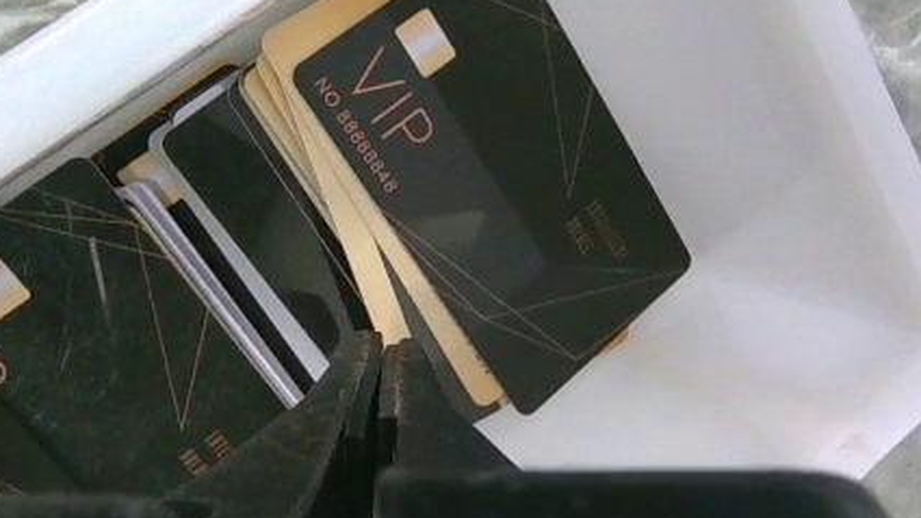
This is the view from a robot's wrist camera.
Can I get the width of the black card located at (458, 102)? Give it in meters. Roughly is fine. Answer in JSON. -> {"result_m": 0.05}
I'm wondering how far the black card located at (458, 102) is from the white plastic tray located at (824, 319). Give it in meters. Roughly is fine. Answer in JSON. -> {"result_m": 0.08}
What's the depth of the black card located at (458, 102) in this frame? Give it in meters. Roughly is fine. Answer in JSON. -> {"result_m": 0.16}
